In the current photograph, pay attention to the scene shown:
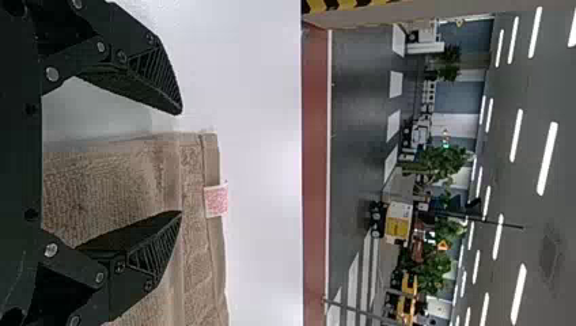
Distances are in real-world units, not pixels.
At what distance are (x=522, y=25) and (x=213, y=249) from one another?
10.27 meters

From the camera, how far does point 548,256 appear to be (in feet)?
14.51

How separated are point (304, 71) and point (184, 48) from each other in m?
2.24

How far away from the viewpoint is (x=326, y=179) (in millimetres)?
3117

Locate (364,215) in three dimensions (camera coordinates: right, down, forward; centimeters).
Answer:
(132.4, 92.5, 508.1)

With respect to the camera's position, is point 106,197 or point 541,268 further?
point 541,268

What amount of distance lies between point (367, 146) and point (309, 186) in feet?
7.69

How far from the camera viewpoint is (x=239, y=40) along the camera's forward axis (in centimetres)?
27.1

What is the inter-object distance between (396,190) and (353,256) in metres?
3.30

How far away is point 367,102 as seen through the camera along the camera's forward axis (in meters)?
4.43

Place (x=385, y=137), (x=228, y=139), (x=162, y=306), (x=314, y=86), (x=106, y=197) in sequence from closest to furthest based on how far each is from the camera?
(x=106, y=197), (x=162, y=306), (x=228, y=139), (x=314, y=86), (x=385, y=137)

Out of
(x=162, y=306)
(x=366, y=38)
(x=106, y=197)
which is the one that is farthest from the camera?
(x=366, y=38)

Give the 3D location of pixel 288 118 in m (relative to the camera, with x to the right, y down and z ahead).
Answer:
(0.001, -0.054, 0.371)

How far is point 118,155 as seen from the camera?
0.557 ft

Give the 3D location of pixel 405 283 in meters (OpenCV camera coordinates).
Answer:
(3.606, 3.734, 8.983)

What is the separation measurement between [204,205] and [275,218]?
5.70 inches

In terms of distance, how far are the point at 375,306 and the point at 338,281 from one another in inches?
143.27

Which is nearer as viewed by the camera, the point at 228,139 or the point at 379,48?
the point at 228,139

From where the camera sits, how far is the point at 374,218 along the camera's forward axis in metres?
5.57

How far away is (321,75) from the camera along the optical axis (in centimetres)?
268.4

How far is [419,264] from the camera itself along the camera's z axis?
10016mm

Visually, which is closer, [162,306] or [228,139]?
[162,306]

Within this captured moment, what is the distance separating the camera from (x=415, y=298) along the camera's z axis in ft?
25.12
